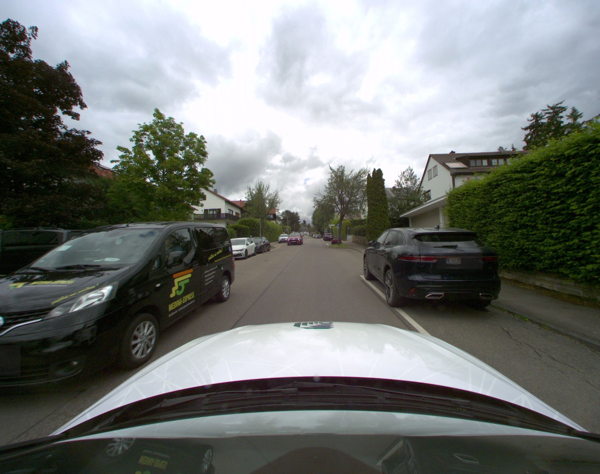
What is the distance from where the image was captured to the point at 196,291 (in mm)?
4355

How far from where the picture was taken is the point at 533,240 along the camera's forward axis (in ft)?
17.3

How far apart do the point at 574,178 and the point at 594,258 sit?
58.2 inches

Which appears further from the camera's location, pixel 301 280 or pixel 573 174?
pixel 301 280

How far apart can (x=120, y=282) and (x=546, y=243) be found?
25.5ft

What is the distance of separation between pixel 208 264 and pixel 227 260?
0.99 m

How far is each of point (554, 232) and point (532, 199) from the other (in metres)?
0.83

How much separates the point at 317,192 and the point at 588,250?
24508 millimetres

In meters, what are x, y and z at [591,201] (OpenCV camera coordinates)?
(5.20, -0.62, 4.03)

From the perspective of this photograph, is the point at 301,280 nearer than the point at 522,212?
No

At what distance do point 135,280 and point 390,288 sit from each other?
4.56 metres

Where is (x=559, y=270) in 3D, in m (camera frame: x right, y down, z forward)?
(5.24, 0.67, 4.62)

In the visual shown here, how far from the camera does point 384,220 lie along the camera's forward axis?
72.9ft

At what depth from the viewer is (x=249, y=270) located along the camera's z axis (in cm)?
1071

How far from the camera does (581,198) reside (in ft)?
13.7

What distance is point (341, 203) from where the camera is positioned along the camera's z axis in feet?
83.6

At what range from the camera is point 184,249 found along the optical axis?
16.0 ft

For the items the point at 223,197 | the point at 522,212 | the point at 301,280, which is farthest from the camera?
the point at 223,197

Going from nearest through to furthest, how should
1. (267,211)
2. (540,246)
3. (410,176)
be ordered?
1. (540,246)
2. (410,176)
3. (267,211)

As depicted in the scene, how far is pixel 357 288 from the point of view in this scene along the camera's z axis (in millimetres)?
6583

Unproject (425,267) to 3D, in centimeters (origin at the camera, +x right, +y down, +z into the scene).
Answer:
(221, 53, 412)

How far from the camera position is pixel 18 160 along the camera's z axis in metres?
12.5

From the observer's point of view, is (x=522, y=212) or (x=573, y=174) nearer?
(x=573, y=174)
